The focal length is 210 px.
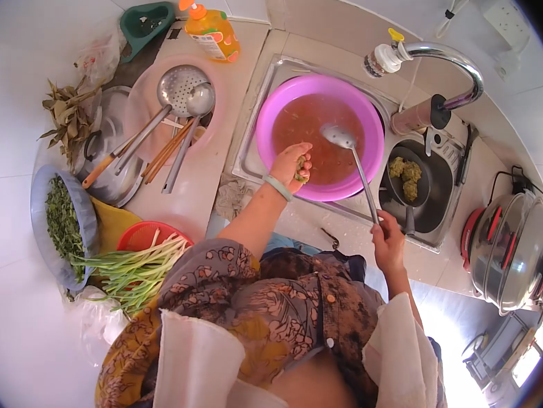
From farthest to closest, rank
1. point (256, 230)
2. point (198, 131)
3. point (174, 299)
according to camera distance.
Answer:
point (198, 131)
point (256, 230)
point (174, 299)

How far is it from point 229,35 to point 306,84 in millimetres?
257

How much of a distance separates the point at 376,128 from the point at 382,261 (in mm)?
353

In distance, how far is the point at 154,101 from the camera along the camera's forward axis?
1.638ft

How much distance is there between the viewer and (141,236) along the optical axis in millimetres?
576

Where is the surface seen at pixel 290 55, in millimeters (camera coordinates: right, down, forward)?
(63, -413, 492)

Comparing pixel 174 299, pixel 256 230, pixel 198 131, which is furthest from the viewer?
pixel 198 131

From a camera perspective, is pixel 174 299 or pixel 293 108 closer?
pixel 174 299

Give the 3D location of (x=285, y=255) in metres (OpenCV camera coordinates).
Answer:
(0.027, 0.099, 0.405)

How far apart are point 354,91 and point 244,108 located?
12.49 inches

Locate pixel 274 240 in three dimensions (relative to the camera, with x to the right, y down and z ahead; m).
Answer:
(0.013, 0.131, 0.772)

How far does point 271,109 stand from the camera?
1.757 feet

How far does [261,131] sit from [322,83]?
235 mm

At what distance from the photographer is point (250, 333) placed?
0.639 feet

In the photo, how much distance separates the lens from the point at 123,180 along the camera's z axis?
0.560 m

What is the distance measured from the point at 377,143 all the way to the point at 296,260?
385 mm

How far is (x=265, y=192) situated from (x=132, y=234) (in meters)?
0.473

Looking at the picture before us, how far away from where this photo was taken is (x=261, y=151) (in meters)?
0.553

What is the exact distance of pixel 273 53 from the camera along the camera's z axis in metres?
0.495

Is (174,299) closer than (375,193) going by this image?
Yes

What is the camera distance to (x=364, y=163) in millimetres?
546

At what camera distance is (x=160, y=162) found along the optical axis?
0.441 m
